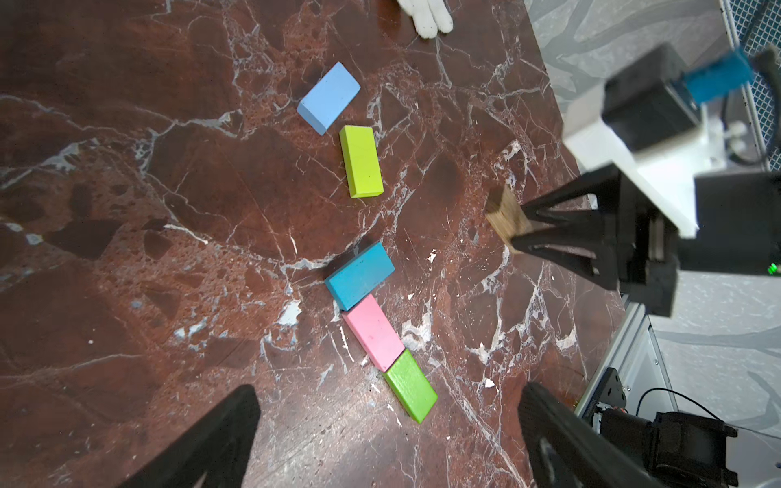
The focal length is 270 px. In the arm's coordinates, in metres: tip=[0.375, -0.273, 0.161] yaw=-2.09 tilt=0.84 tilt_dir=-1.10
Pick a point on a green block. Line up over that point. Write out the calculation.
Green block: at (408, 382)
Where the gripper would land: (292, 344)
Offset right in the picture ≈ 0.103 m
Offset up in the picture ≈ -0.037 m
Picture right, in the arm's axes = (cos(yaw), sin(yaw)) = (cos(-2.09), sin(-2.09)) = (-0.496, -0.868)
Picture up, in the arm's axes = (-sin(yaw), cos(yaw)) = (0.868, -0.496)
Move = offset right * picture right + offset up * picture up = 0.103 * (-0.496, -0.868) + (-0.037) * (0.868, -0.496) = (-0.083, -0.071) m
New position = tip + move = (0.375, -0.273) + (-0.083, -0.071) = (0.292, -0.344) m
Distance to move = sqrt((-0.083)^2 + (-0.071)^2) = 0.109 m
Lined up before the move (within 0.02 m)? 0.109 >= 0.02, so no
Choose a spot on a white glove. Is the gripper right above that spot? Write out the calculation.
White glove: at (437, 22)
Where the gripper would land: (292, 344)
Offset right in the picture ≈ 0.151 m
Offset up in the picture ≈ 0.357 m
Picture right, in the arm's axes = (cos(yaw), sin(yaw)) = (cos(-2.09), sin(-2.09)) = (-0.496, -0.868)
Picture up, in the arm's axes = (-sin(yaw), cos(yaw)) = (0.868, -0.496)
Move = offset right * picture right + offset up * picture up = 0.151 * (-0.496, -0.868) + 0.357 * (0.868, -0.496) = (0.235, -0.308) m
New position = tip + move = (0.375, -0.273) + (0.235, -0.308) = (0.610, -0.581) m
Distance to move = sqrt(0.235^2 + (-0.308)^2) = 0.387 m
Lined up (within 0.02 m)? 0.387 >= 0.02, so no
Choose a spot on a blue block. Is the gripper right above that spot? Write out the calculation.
Blue block: at (334, 90)
Where the gripper would land: (292, 344)
Offset right in the picture ≈ 0.019 m
Offset up in the picture ≈ 0.208 m
Picture right, in the arm's axes = (cos(yaw), sin(yaw)) = (cos(-2.09), sin(-2.09)) = (-0.496, -0.868)
Picture up, in the arm's axes = (-sin(yaw), cos(yaw)) = (0.868, -0.496)
Move = offset right * picture right + offset up * picture up = 0.019 * (-0.496, -0.868) + 0.208 * (0.868, -0.496) = (0.171, -0.120) m
New position = tip + move = (0.375, -0.273) + (0.171, -0.120) = (0.546, -0.393) m
Distance to move = sqrt(0.171^2 + (-0.120)^2) = 0.209 m
Lined up (within 0.02 m)? 0.209 >= 0.02, so no
